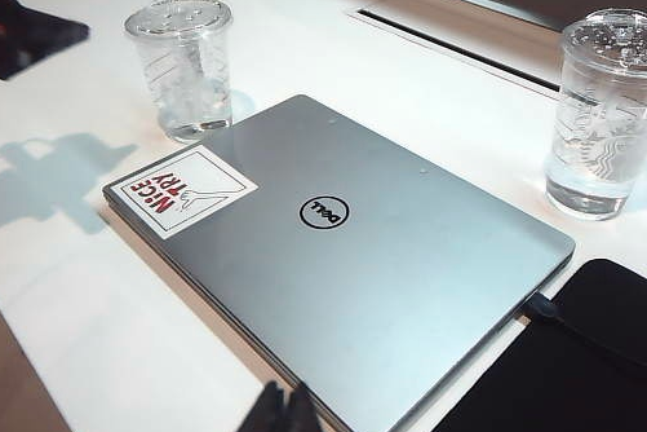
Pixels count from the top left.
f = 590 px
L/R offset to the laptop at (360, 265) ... Right by 0.6in.
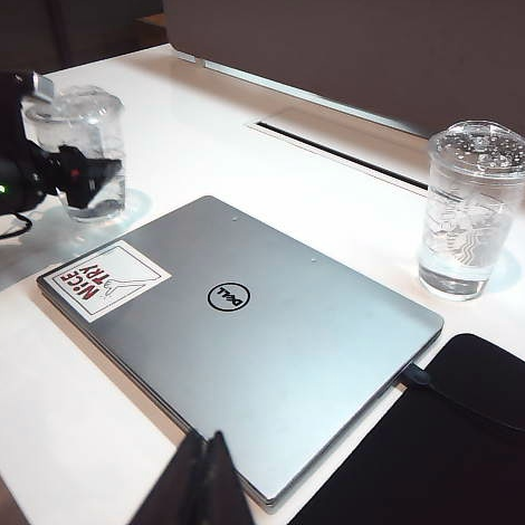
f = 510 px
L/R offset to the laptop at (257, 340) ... Right by 0.2in.
